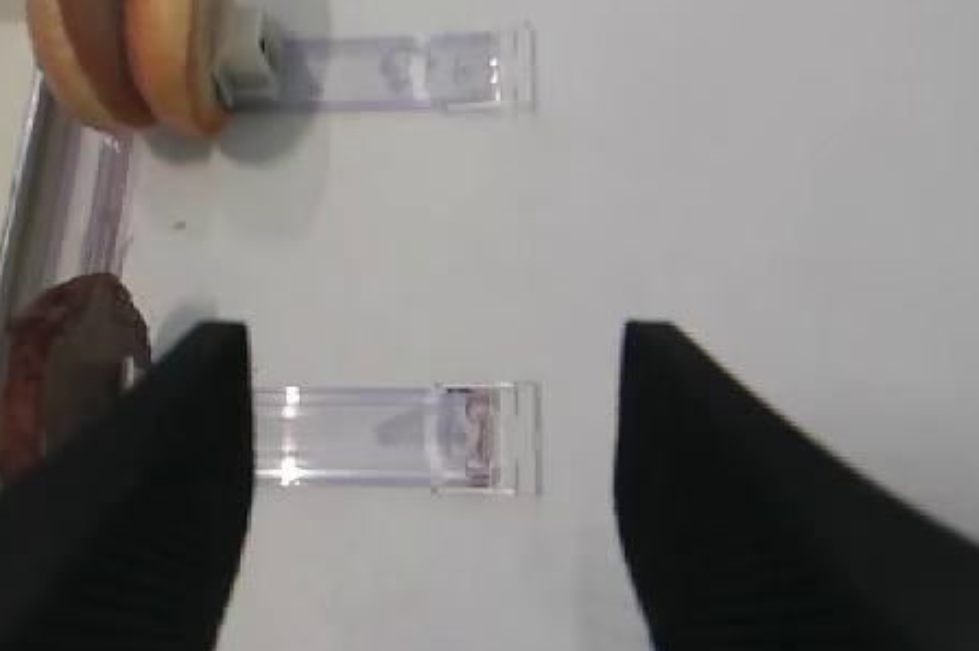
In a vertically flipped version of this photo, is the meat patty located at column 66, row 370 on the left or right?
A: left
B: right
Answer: A: left
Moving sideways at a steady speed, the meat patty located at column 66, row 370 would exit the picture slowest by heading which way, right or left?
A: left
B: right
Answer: B: right
